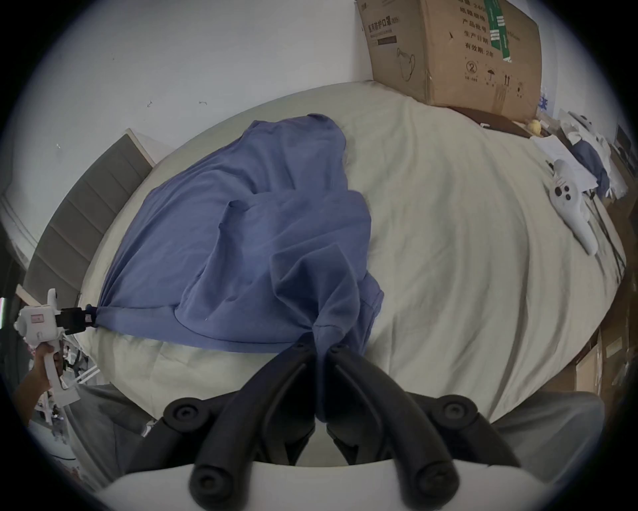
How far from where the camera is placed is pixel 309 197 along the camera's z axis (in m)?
0.196

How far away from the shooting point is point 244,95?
727 millimetres

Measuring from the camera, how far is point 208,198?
0.267m

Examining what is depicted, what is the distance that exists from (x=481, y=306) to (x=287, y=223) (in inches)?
7.37

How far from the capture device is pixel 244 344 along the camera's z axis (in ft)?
0.454

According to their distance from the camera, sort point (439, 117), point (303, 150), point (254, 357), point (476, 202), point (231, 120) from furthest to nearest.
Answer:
point (231, 120) > point (439, 117) > point (303, 150) > point (476, 202) > point (254, 357)

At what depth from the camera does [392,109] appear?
0.336 metres

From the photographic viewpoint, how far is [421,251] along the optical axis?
0.478 feet

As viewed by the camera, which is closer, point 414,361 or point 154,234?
point 414,361

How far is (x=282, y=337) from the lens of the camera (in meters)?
0.135

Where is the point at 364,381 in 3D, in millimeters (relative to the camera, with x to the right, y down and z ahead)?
(17, 48, 61)

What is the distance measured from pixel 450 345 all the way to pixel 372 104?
0.537 meters

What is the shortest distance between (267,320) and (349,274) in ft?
0.240

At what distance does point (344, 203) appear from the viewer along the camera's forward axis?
0.182 meters

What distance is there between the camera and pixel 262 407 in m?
0.048

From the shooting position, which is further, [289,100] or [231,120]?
[231,120]

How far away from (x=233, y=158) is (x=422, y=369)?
1.378ft

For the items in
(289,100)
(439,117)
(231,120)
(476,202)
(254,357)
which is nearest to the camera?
(254,357)

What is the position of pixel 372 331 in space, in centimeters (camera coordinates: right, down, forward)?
(3.8, 5.3, 12.5)

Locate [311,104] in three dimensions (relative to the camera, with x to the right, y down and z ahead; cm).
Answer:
(-2.3, -48.5, 48.0)

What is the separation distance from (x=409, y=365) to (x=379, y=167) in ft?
0.712

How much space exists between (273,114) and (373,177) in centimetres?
53.6

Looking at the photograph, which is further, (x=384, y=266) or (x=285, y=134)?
(x=285, y=134)
